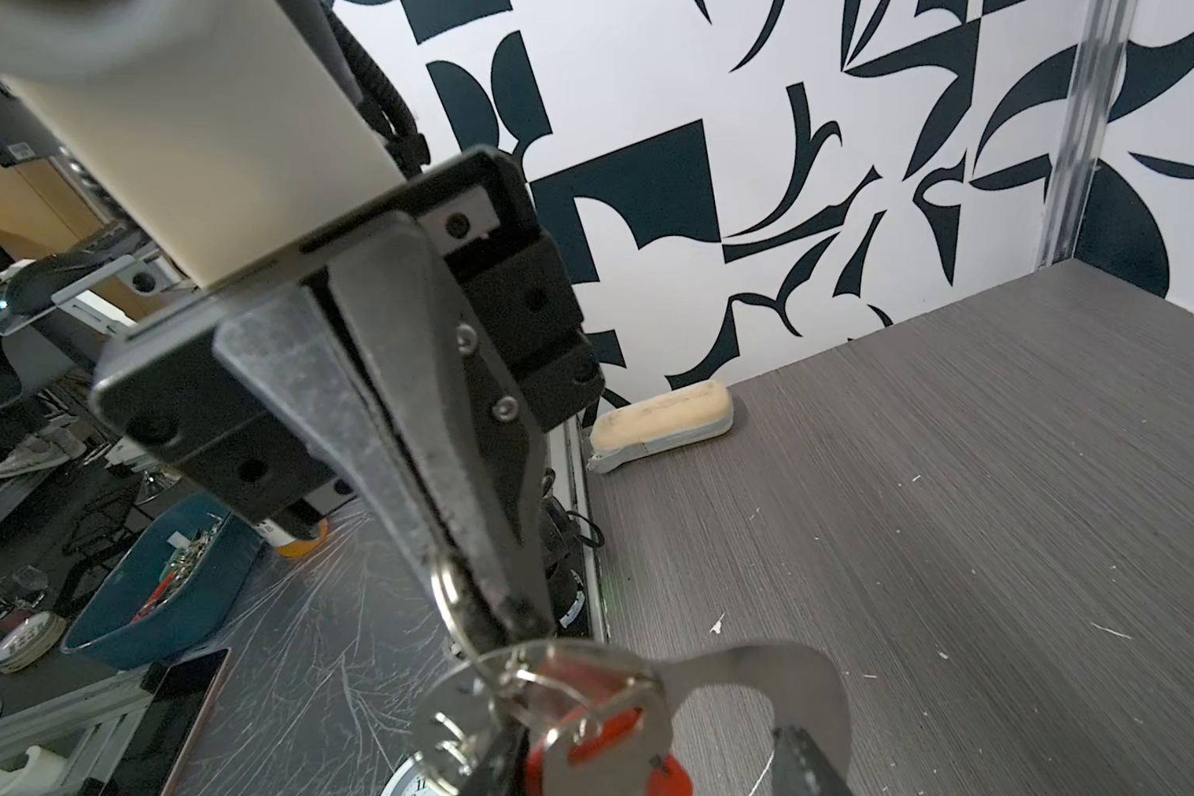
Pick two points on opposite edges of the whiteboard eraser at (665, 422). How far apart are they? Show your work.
Real size ≈ 17.8 cm
Edges: (591, 446), (731, 401)
Size in the image = sqrt((731 - 591)^2 + (446 - 401)^2) = 147 px
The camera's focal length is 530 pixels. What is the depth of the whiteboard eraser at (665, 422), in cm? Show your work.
Depth = focal length * real size / size in the image = 530 * 17.8 / 147 = 64.2 cm
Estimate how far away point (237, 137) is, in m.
0.10
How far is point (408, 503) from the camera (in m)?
0.09
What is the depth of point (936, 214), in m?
0.72
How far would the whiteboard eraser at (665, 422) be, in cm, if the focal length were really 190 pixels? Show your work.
Depth = focal length * real size / size in the image = 190 * 17.8 / 147 = 23.0 cm
